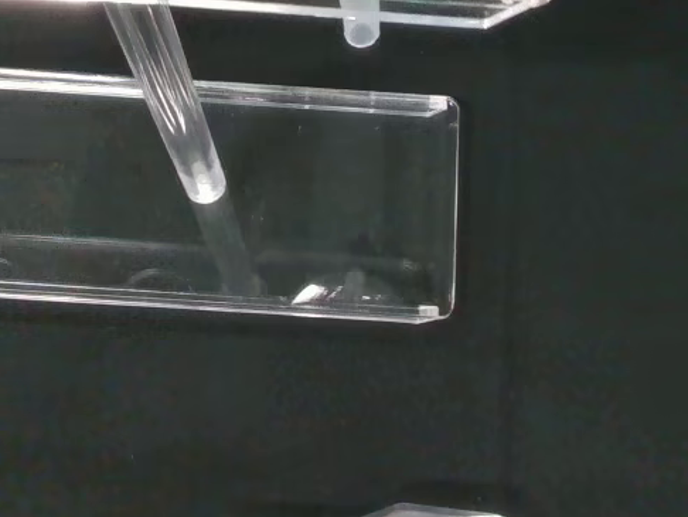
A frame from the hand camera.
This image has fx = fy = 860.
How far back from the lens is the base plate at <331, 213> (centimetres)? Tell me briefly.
The base plate at <331, 213> is at a depth of 34cm.
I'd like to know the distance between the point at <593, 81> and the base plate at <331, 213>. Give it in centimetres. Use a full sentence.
The vector from the point at <593, 81> to the base plate at <331, 213> has a length of 13cm.
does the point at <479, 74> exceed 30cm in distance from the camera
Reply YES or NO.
YES
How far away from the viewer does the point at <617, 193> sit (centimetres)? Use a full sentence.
The camera sees the point at <617, 193> at a depth of 35cm.
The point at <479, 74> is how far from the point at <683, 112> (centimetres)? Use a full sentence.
The distance from the point at <683, 112> to the point at <479, 74> is 9cm.
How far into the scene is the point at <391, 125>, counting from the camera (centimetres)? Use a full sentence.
In camera coordinates, the point at <391, 125> has a depth of 36cm.
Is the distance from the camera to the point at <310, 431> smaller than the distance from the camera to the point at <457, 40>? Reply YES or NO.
YES
